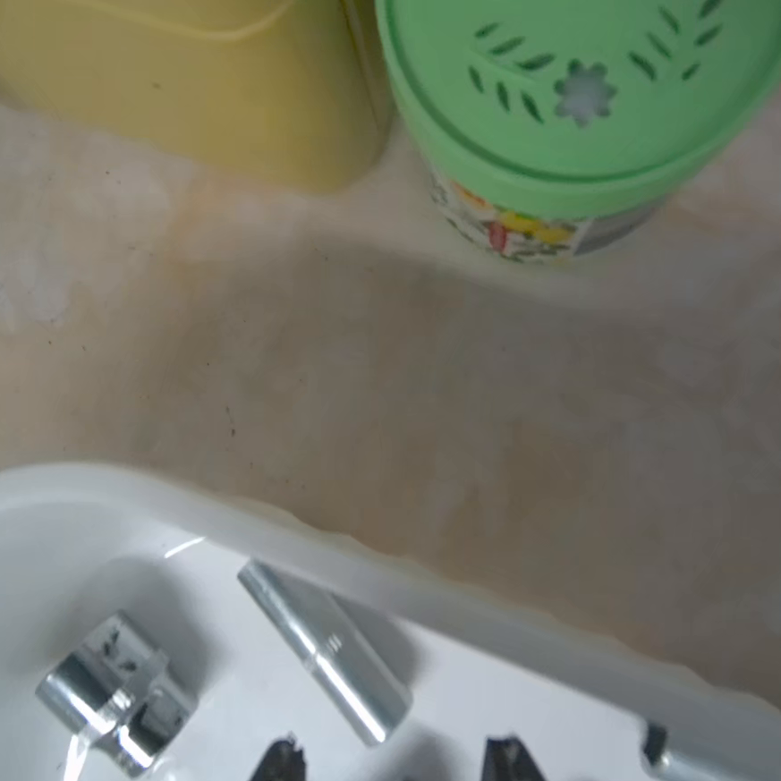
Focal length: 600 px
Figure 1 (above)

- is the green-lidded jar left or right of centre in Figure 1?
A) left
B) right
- B
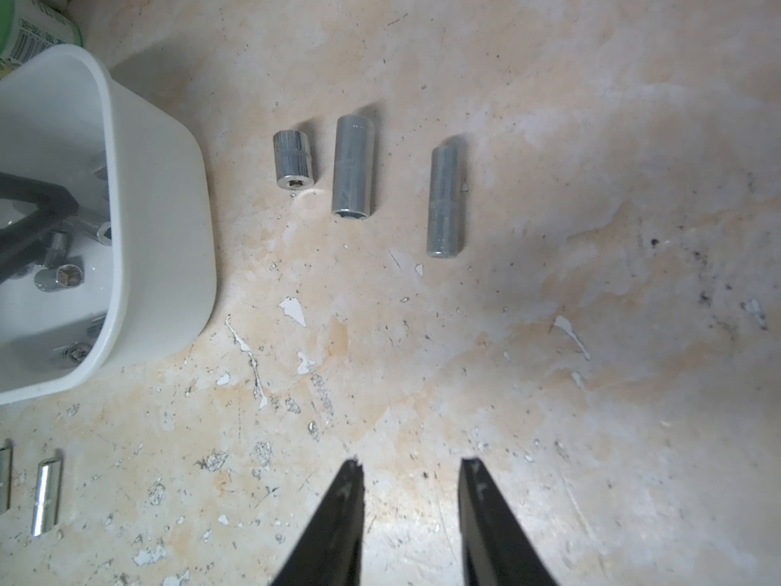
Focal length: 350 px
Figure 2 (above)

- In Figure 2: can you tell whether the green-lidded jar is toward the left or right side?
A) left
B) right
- A
